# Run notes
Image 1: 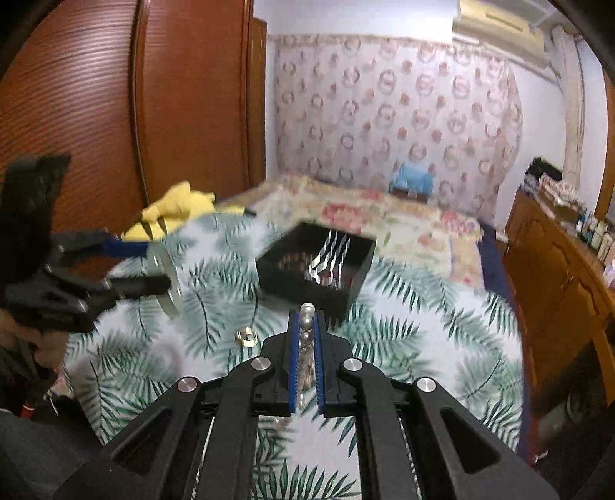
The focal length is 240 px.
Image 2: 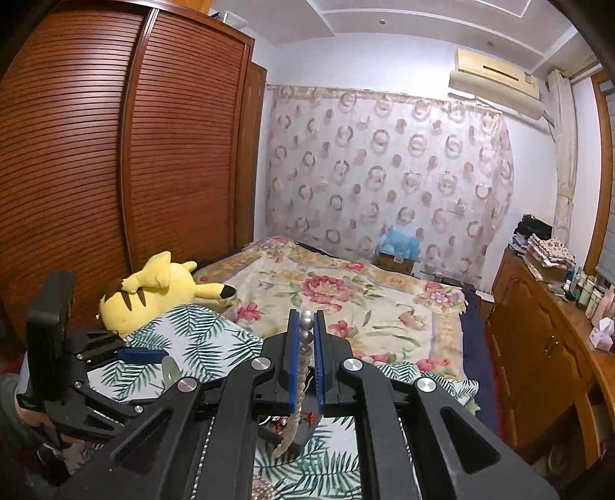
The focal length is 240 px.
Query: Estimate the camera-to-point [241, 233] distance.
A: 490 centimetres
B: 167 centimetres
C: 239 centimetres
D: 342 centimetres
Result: B
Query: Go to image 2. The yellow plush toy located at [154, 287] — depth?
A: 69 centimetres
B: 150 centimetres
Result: A
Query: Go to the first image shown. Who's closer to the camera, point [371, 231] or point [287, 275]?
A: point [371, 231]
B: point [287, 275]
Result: B
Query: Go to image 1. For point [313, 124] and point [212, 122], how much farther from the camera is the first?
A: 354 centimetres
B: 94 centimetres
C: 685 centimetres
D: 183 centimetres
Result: B
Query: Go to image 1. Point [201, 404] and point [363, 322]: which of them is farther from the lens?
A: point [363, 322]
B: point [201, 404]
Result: A
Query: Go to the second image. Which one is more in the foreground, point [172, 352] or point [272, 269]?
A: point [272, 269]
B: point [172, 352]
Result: B
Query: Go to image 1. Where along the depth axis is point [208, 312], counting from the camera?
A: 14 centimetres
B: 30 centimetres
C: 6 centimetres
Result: B
